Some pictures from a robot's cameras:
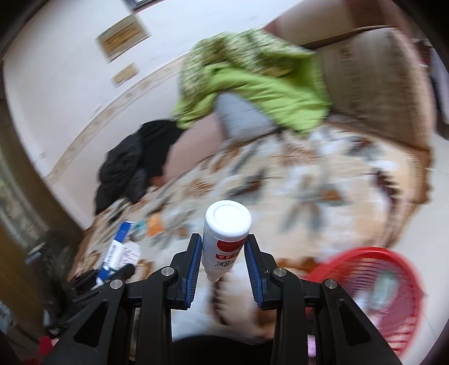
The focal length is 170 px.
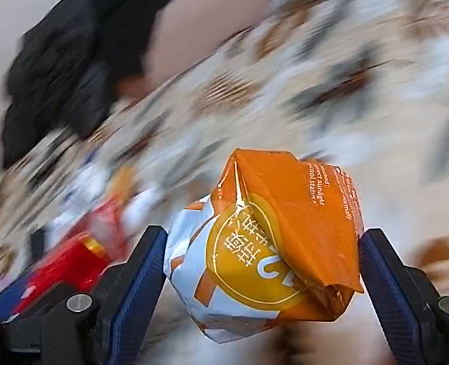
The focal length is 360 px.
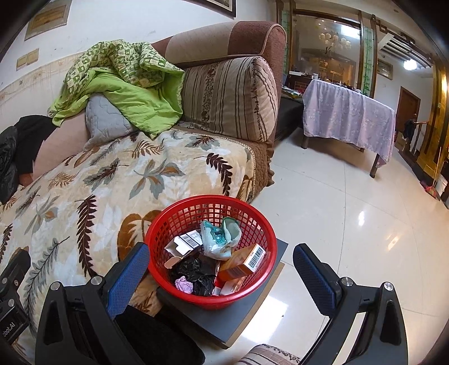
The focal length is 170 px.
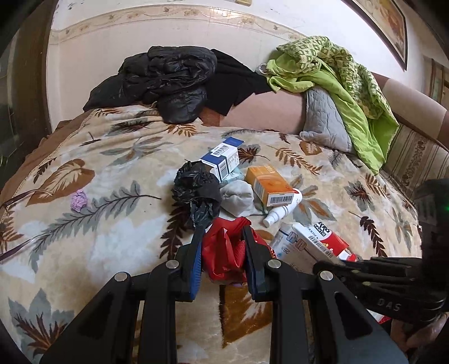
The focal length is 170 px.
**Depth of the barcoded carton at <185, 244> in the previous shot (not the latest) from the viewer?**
About 0.263 m

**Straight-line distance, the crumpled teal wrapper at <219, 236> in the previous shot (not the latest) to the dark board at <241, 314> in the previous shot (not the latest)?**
About 0.185 m

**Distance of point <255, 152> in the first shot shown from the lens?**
About 0.606 m

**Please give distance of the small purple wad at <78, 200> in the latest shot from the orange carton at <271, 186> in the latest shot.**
About 0.300 m

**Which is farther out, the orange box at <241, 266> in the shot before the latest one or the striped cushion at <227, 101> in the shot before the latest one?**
The striped cushion

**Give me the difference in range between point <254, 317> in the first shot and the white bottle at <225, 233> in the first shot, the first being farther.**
About 0.119 m

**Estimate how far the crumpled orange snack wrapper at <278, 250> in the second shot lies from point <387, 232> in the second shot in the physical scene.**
About 0.186 m

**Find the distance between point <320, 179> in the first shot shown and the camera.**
About 0.338 m

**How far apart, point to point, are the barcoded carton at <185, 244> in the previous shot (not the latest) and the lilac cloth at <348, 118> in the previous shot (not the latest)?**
About 1.757 m

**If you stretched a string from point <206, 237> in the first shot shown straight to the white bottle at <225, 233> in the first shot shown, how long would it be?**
About 0.017 m

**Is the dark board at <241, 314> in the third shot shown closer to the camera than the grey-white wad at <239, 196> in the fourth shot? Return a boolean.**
False

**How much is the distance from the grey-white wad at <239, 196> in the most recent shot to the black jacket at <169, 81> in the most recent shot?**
About 0.491 m

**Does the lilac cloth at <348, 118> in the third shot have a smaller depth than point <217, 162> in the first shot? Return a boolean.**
False

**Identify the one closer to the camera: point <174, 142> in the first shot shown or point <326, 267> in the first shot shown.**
Point <326, 267> in the first shot shown

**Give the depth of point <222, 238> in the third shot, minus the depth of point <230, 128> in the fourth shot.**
-0.273 m

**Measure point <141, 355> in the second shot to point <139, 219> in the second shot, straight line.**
About 0.178 m

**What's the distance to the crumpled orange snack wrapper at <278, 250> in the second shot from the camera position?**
About 0.094 m

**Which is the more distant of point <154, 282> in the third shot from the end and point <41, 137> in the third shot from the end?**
Point <41, 137> in the third shot from the end

